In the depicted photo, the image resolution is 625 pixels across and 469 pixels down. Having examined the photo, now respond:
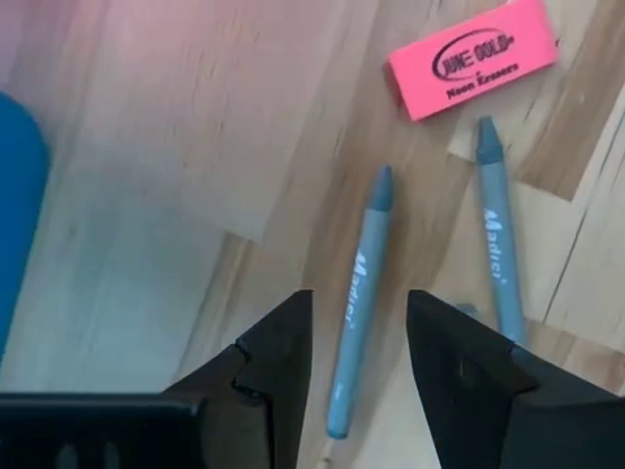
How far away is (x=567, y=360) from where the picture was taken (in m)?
0.138

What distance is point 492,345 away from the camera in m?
0.074

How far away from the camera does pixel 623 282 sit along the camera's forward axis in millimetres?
135

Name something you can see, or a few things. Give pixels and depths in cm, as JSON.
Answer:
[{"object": "pink eraser", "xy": [473, 59], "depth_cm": 12.0}]

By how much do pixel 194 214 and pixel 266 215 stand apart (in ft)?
0.075

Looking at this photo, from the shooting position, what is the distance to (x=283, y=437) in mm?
66

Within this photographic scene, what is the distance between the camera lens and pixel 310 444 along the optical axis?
5.67 inches

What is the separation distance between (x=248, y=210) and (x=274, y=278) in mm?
23

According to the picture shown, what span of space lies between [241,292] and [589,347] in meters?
0.118

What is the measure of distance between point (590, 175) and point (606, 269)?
32mm

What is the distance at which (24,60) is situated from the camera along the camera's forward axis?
0.129 metres

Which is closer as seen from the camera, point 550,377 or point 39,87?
point 550,377

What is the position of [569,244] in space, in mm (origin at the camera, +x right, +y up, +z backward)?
(84, -3, -133)

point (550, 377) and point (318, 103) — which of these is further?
point (318, 103)

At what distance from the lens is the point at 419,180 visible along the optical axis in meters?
0.132

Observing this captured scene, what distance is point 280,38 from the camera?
128mm

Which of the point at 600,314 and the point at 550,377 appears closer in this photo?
the point at 550,377

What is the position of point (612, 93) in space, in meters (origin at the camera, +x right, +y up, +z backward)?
(0.094, 0.044, -0.128)
